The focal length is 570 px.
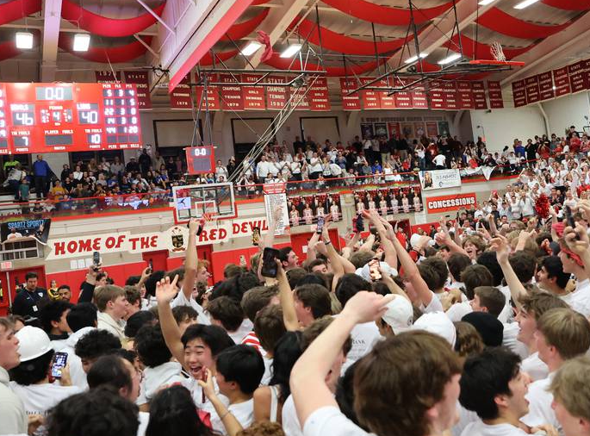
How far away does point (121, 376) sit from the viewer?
9.29 feet

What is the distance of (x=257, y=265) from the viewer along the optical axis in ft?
21.6

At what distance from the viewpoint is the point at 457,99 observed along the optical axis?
24617 millimetres

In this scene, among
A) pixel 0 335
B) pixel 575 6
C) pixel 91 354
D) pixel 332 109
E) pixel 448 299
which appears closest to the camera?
pixel 0 335

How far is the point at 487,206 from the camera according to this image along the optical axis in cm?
1711

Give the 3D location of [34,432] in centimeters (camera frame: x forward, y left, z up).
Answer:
(306, 142, -118)

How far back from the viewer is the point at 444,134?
27.6 meters

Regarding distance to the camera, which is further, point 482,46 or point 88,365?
point 482,46

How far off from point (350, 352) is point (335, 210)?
1666 cm

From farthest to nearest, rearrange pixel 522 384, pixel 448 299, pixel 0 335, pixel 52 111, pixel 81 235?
pixel 81 235 > pixel 52 111 > pixel 448 299 > pixel 0 335 > pixel 522 384

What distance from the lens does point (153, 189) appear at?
1830 cm

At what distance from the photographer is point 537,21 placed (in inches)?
914

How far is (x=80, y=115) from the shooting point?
44.0 feet

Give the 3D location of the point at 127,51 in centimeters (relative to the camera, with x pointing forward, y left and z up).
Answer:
(1754, 517, 515)

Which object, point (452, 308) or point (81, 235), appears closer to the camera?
point (452, 308)

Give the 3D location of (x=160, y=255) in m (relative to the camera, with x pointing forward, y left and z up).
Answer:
(17.82, 4.25, -1.19)

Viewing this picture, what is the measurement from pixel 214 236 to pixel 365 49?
28.6ft

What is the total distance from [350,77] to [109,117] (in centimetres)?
1219

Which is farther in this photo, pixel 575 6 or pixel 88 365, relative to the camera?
pixel 575 6

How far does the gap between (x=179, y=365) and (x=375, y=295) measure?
7.30ft

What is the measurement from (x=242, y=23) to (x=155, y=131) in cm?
698

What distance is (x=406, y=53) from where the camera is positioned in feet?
75.4

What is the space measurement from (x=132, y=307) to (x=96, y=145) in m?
8.81
